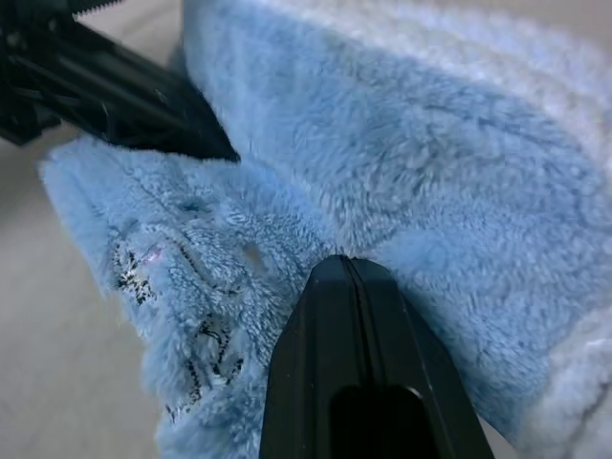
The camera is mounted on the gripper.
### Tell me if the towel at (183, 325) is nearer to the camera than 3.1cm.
no

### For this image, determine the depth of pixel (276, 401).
5.9cm

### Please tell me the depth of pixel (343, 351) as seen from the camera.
6.3cm

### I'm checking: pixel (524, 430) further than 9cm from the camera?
no

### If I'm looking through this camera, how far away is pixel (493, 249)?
7.3cm

